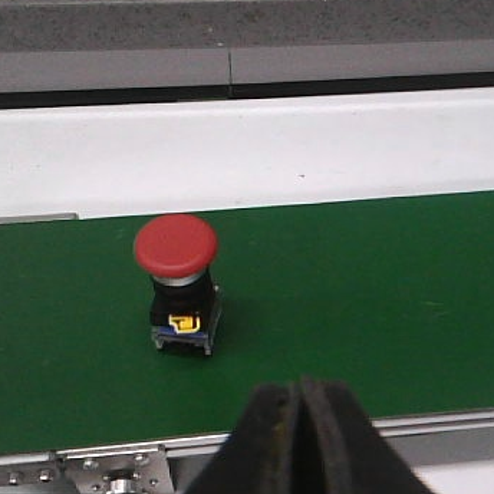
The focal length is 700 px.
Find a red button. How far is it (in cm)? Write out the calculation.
Position in the image: (174, 249)
Edge pixels: (135, 246), (217, 246)
Span in the image = 217 - 135 = 82 px
Real span ≈ 3.7 cm
Distance = focal length · real span / span in the image = 700 · 3.7 / 82 = 31.6 cm
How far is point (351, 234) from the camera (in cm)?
42.6
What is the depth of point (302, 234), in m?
0.425
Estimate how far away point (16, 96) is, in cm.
58.5
